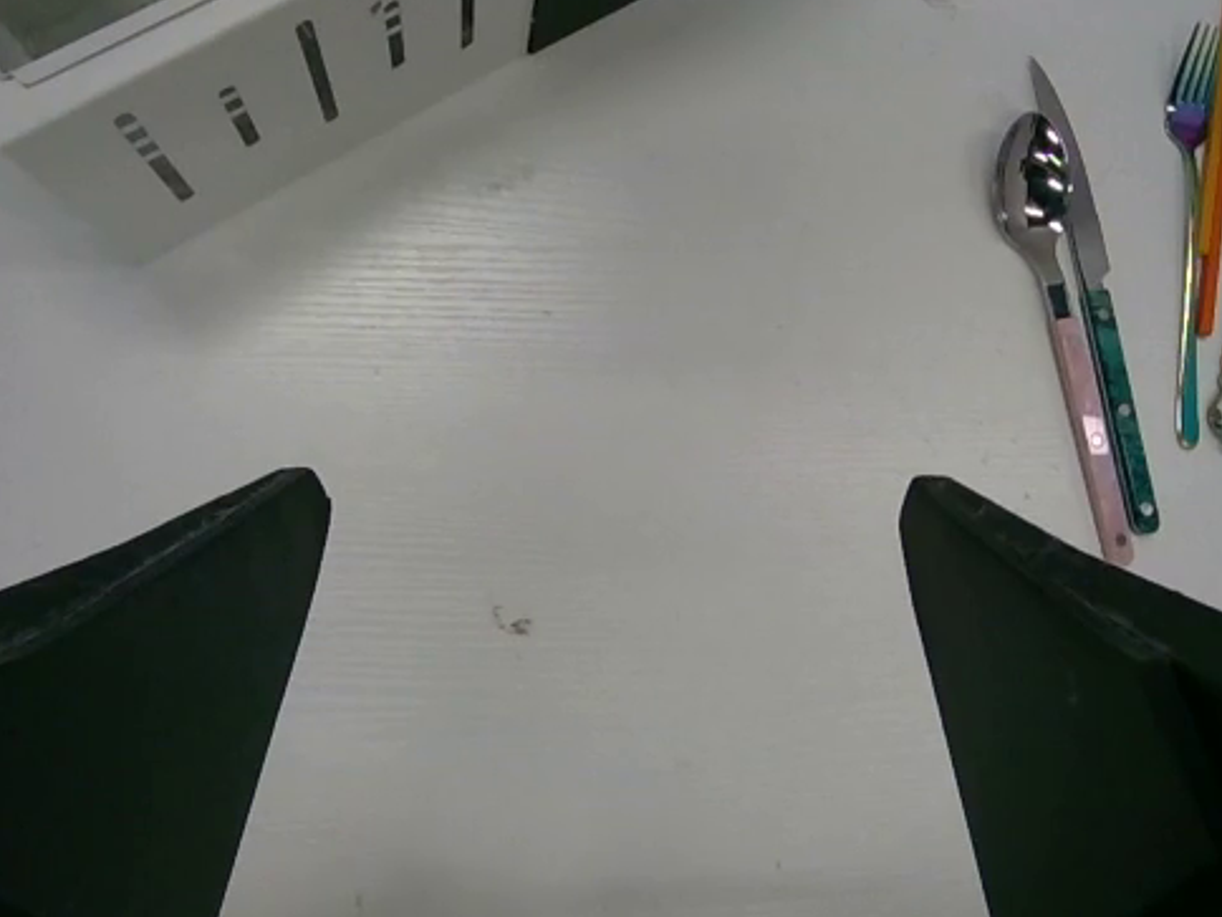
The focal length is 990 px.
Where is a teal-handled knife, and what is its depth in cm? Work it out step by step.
Position in the image: (1089, 248)
Edge pixels: (1053, 88), (1148, 535)
Size in the image = sqrt((1148 - 1053)**2 + (535 - 88)**2) = 457 px
Physical size ~ 21.6 cm
Depth = focal length * physical size / size in the image = 990 * 21.6 / 457 = 46.8 cm
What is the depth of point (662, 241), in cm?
43.1
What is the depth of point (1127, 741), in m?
0.080
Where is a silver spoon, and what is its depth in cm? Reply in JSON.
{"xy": [1031, 188], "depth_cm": 44.6}
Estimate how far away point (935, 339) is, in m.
0.445
